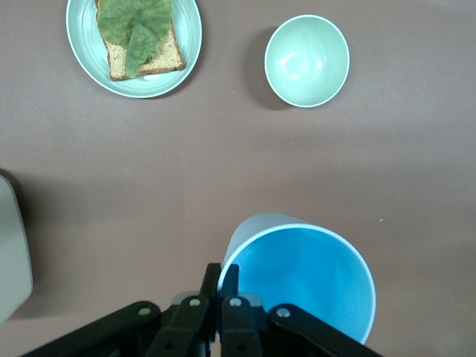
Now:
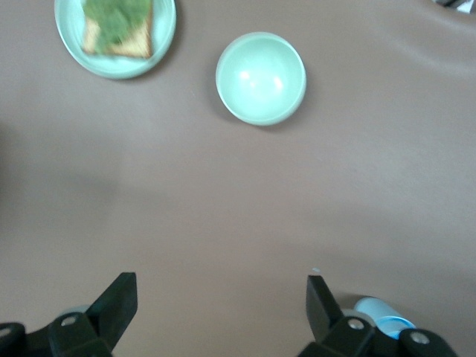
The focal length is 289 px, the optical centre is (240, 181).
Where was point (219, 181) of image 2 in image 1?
[280, 169]
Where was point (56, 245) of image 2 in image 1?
[140, 274]
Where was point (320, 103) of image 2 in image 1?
[356, 68]
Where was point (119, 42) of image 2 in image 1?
[149, 59]
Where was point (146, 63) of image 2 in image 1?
[181, 73]
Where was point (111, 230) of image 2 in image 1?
[189, 244]
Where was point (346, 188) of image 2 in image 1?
[393, 141]
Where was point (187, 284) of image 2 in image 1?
hidden
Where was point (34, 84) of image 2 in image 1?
[66, 126]
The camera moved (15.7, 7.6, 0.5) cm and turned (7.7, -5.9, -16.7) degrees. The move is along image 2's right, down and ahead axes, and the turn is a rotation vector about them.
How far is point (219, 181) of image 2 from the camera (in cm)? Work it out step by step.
In image 1: (280, 169)
Lens distortion: small
With the camera's turn undone = (280, 169) rotated by (-7.7, 5.9, 16.7) degrees = (307, 224)
Parallax in x = 307 - 219 = 88 px
Pixels from centre = 307 - 240 = 67 px
Depth = (focal length * move right - pixels from centre * move ahead) / parallax = (289 * 15.7 - 67 * 0.5) / 88 = (4537.3 - 33.5) / 88 = 4503.8 / 88 = 51.2 cm
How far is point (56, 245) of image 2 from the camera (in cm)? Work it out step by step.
In image 1: (140, 274)
Lens distortion: small
With the camera's turn undone = (140, 274) rotated by (-7.7, 5.9, 16.7) degrees = (140, 285)
Parallax in x = 140 - 56 = 84 px
Pixels from centre = 140 - 240 = -100 px
Depth = (focal length * move right - pixels from centre * move ahead) / parallax = (289 * 15.7 - (-100) * 0.5) / 84 = (4537.3 - (-50)) / 84 = 4587.3 / 84 = 54.6 cm
